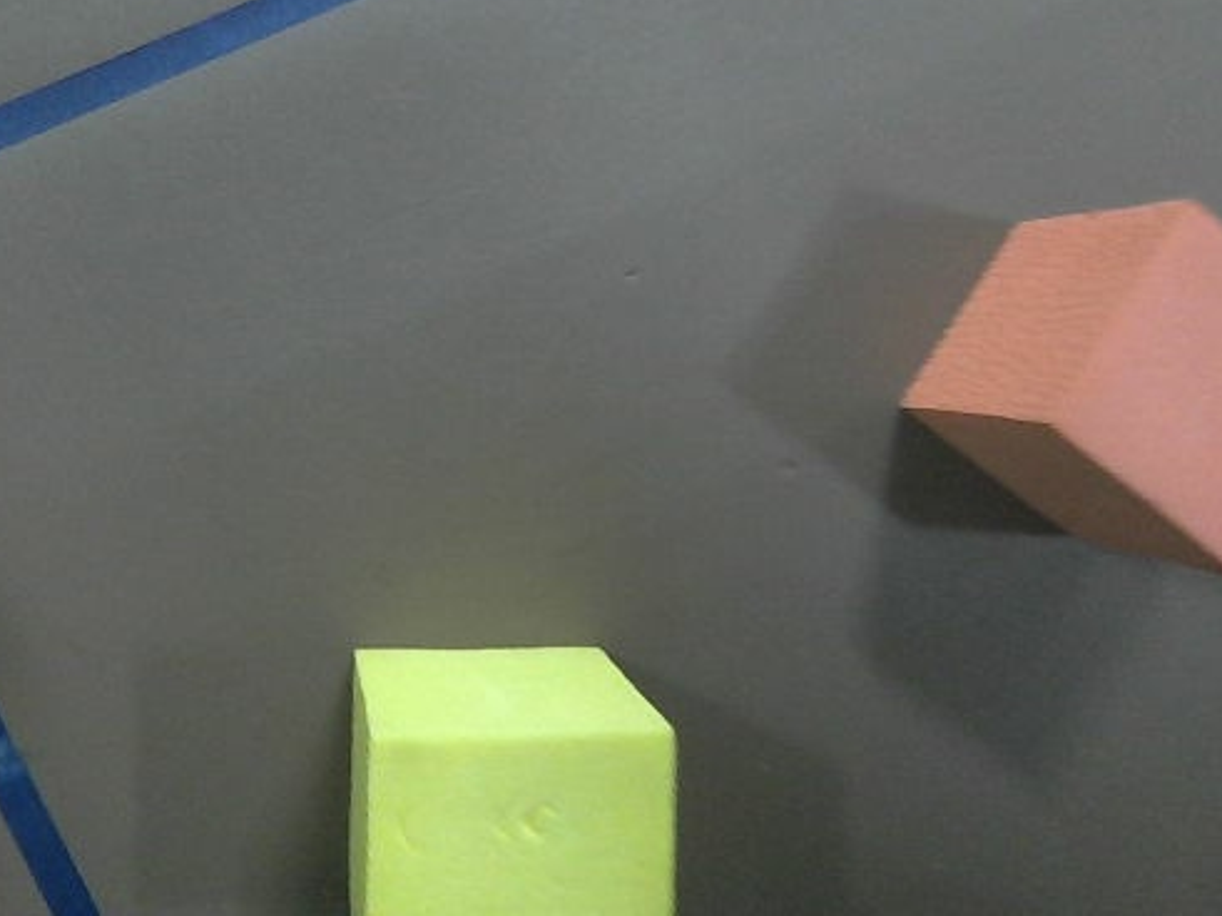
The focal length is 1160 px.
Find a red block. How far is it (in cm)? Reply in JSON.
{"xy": [1083, 374], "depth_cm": 22.8}
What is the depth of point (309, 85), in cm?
25.8
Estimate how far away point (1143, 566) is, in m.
0.276
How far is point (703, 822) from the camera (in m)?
0.264
